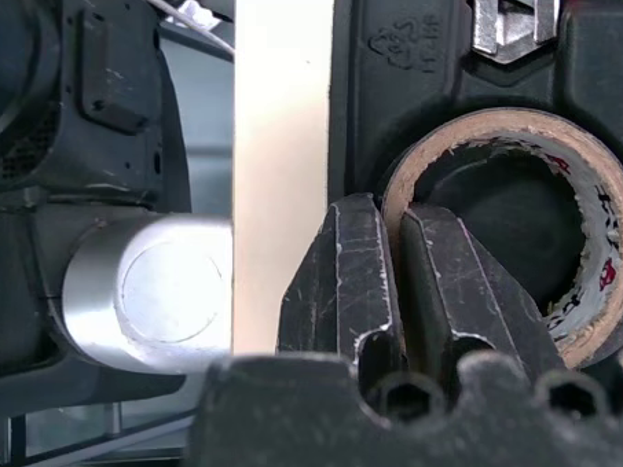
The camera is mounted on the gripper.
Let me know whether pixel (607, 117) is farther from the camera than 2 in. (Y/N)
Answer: Y
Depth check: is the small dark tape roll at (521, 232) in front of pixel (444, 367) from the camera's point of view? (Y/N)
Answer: N
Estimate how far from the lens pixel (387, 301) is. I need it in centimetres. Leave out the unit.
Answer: 6.5
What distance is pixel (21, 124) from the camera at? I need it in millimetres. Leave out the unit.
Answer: 240
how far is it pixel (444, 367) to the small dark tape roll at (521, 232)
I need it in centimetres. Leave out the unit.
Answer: 5.6
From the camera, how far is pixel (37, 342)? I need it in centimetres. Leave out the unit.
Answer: 33.5
